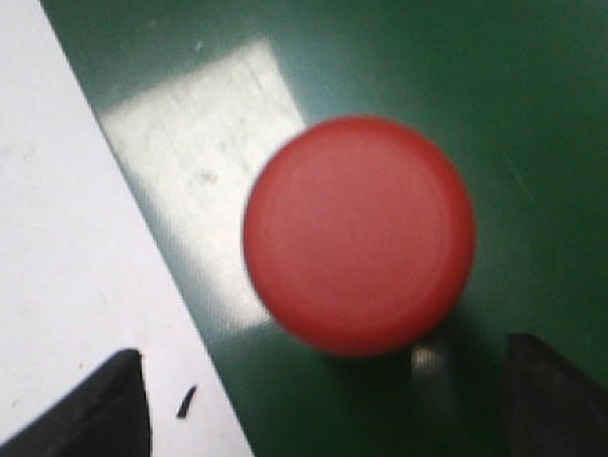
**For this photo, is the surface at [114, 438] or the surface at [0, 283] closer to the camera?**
It's the surface at [114, 438].

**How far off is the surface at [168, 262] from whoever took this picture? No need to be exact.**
I'd estimate 184mm.

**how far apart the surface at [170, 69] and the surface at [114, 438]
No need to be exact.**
About 122mm.

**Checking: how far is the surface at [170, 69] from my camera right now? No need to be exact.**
About 192mm from the camera.

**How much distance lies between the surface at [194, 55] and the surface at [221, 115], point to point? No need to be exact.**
Roughly 20mm.

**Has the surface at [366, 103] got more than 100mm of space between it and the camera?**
Yes

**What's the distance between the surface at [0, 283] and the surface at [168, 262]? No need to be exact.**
Just about 112mm.

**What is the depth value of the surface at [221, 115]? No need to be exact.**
188mm, roughly.

